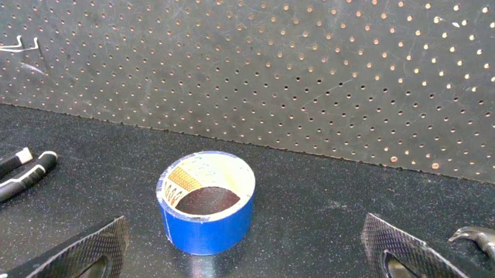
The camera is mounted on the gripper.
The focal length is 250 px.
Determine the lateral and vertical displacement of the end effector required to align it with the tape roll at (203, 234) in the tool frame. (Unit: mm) I'd say 37mm left and 92mm down.
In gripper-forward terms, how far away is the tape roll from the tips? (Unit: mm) Looks like 73mm.
